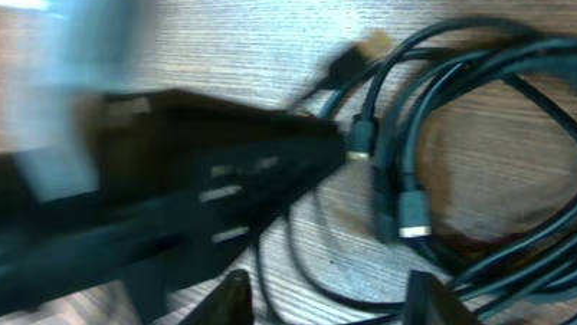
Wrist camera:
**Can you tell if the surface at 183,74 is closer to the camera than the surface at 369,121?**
no

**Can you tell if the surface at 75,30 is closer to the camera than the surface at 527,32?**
yes

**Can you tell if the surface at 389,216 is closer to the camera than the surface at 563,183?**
no

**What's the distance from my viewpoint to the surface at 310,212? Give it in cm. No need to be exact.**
The depth is 30 cm.

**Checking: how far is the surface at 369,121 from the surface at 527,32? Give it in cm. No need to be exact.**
I get 9 cm.

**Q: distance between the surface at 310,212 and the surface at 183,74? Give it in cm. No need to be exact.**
My estimate is 14 cm.

